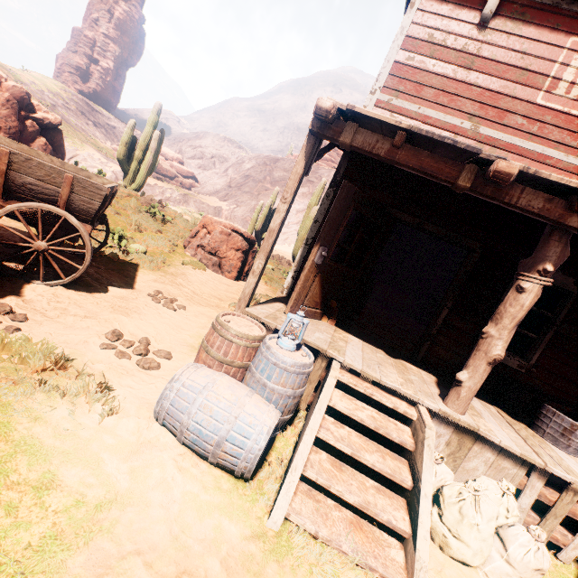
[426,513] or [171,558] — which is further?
[426,513]

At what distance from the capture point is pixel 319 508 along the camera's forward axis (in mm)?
2492

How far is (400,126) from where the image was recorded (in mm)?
3109

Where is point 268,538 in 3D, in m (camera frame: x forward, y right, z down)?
(2.17, -0.15, 1.88)

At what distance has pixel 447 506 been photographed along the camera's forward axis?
2.91 m

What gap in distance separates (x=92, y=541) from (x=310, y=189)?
38750 millimetres

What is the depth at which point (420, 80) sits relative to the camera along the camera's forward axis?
197 inches

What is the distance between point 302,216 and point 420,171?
32.4 meters

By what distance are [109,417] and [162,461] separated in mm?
586

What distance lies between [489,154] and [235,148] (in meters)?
68.6

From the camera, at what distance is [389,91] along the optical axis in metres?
5.15

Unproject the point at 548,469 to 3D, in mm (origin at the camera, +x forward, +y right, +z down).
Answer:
(3271, 2939, 2040)

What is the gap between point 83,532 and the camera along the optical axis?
1.67m

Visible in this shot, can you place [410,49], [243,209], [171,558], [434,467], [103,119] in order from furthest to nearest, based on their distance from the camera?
[103,119], [243,209], [410,49], [434,467], [171,558]

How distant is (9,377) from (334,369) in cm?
307

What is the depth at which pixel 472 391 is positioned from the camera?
3.54 m

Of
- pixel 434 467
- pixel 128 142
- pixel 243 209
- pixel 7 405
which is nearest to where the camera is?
pixel 7 405

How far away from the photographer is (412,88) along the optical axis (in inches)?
199

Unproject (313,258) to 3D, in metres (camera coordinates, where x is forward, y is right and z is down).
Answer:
(4.39, 0.38, -0.46)

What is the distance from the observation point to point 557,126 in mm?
4613

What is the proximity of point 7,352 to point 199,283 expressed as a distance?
15.2 feet

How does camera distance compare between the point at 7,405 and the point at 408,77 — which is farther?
the point at 408,77

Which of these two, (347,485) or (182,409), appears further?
(347,485)
